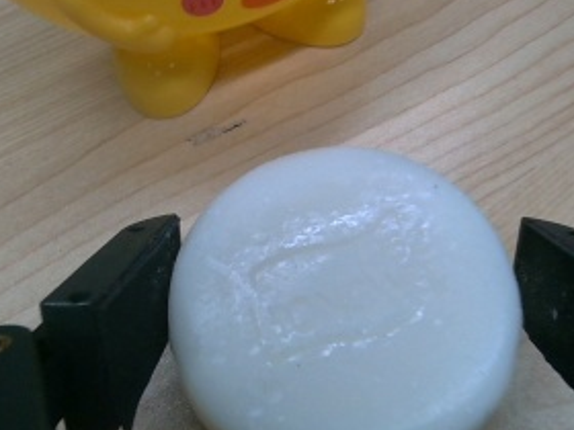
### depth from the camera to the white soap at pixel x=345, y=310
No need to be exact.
7 centimeters

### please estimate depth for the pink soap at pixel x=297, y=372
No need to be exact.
No pink soap in this image

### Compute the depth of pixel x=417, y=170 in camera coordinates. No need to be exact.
8 centimeters

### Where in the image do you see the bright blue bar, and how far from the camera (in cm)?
Not in the image

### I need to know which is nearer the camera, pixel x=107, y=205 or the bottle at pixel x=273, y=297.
No bottle in view

